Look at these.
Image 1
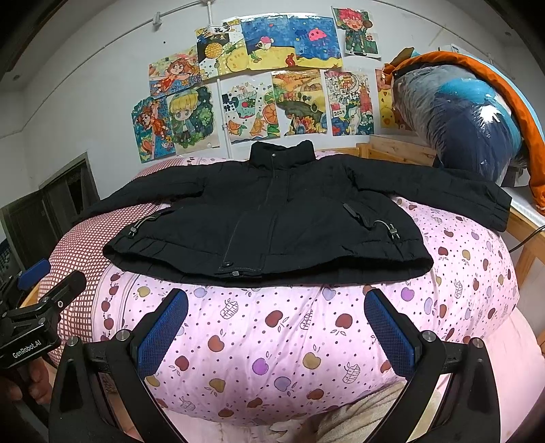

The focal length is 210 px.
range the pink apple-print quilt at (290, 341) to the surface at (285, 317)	1.1 inches
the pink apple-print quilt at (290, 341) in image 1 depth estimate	7.8 inches
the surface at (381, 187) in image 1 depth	17.8 inches
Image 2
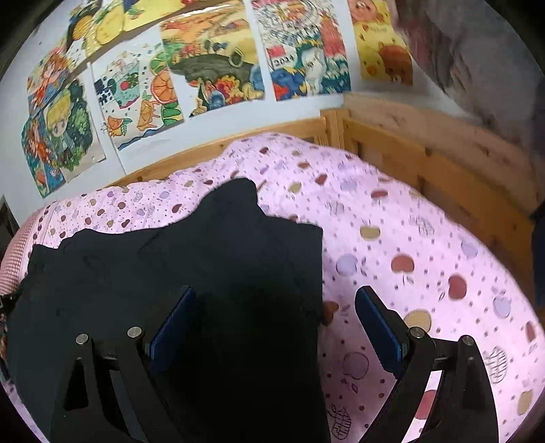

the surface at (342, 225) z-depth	7.4 inches
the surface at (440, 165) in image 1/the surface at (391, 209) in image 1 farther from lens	the surface at (440, 165) in image 1
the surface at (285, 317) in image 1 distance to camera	8.6 inches
